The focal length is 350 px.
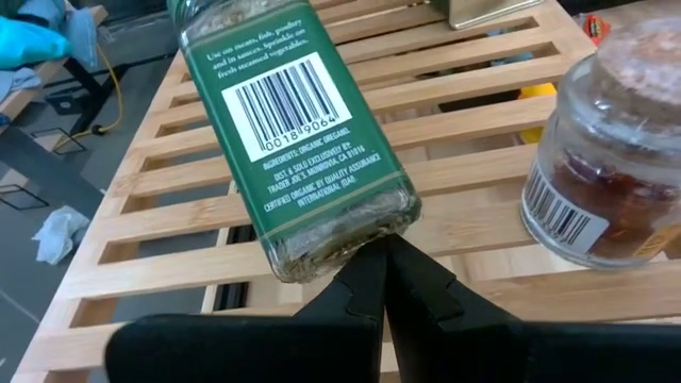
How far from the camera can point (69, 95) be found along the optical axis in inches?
89.86

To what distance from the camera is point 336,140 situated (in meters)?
0.101

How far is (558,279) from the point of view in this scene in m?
0.101

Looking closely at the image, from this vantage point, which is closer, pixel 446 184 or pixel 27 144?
pixel 446 184

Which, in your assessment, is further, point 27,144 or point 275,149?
point 27,144

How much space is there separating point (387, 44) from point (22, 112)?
93.9 centimetres

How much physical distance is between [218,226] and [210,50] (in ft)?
0.224

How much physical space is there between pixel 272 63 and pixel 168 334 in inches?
3.65

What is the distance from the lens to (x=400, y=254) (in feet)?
0.297

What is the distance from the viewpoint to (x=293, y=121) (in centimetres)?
10.3

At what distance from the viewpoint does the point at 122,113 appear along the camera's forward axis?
218.3 centimetres

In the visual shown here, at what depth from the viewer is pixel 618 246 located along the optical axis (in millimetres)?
93

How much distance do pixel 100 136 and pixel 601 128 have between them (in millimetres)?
2528

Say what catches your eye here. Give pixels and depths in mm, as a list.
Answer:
- wooden shelf (159,213): 155 mm
- green spice bottle (288,138): 102 mm

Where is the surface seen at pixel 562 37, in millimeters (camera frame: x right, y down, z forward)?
(109, -79, 171)

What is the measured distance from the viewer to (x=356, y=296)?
0.067m

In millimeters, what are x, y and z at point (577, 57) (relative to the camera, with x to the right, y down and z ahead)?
(109, -64, 159)

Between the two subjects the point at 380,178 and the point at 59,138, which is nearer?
the point at 380,178
